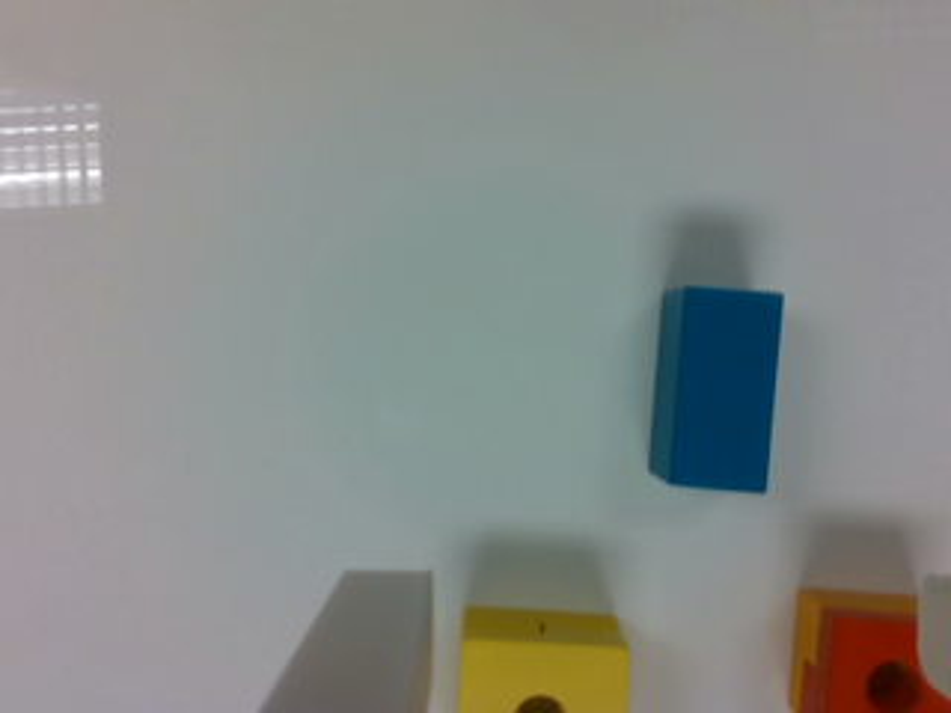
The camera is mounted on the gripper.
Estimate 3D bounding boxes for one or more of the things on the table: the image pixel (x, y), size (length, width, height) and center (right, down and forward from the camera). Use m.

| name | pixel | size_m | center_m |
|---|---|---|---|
| blue rectangular block | [717, 352] | [0.059, 0.032, 0.026] | [0.073, 0.009, 0.286] |

